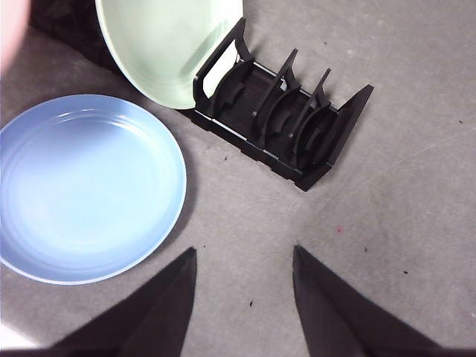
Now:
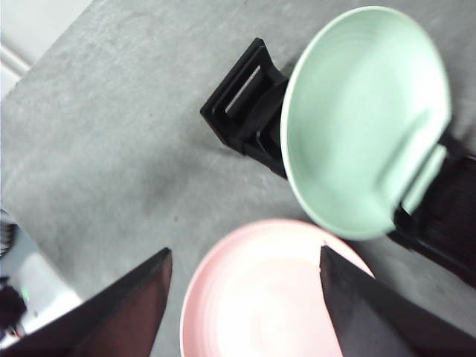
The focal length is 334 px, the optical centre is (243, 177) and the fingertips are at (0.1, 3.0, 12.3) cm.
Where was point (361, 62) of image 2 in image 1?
out of view
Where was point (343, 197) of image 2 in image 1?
[154, 74]
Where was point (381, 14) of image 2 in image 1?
out of view
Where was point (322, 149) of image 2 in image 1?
[137, 29]
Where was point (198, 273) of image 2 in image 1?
out of view
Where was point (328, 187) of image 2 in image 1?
[140, 59]
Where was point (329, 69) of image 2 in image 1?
out of view
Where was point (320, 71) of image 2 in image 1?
out of view
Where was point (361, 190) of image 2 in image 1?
[170, 73]
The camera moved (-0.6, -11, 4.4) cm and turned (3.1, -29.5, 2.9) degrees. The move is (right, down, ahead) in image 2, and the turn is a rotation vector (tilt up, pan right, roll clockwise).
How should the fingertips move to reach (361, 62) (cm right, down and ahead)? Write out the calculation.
Same point in image 1: out of view, so can't triangulate
Estimated depth ≈ 31.5 cm
Right of the camera = (x − centre x) × depth ÷ focal length = (361 − 243) × 31.5 ÷ 334 = 11.1 cm
Down from the camera = (y − centre y) × depth ÷ focal length = (62 − 177) × 31.5 ÷ 334 = -10.8 cm
From the fingertips = (right, down, depth) − fingertips = (11.1, -10.8, 31.5) − (0.1, 3.0, 12.3) = (11.0, -13.8, 19.2) cm
Is that point where the fingertips would close? no
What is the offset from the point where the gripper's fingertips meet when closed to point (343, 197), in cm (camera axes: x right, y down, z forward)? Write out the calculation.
Same point in image 1: (154, 74)
Lens distortion: small
Corrected for the turn = (154, 74) rotated by (-3.1, 29.5, -2.9) degrees = (325, 94)
Parallax in y = 94 − 197 = -103 px
Pixels from centre = 94 − 177 = -83 px
Depth = (focal length × move down − pixels from centre × move ahead) ÷ parallax = (334 × (-11) − (-83) × 4.4) ÷ (-103) = (-3674 − (-365.2)) ÷ (-103) = -3308.8 ÷ (-103) = 32.1 cm
Right of the camera = (x − centre x) × depth ÷ focal length = (343 − 243) × 32.1 ÷ 334 = 9.6 cm
Down from the camera = (y − centre y) × depth ÷ focal length = (197 − 177) × 32.1 ÷ 334 = 1.9 cm
From the fingertips = (right, down, depth) − fingertips = (9.6, 1.9, 32.1) − (0.1, 3.0, 12.3) = (9.5, -1.1, 19.8) cm
Is that point where the fingertips would close? no
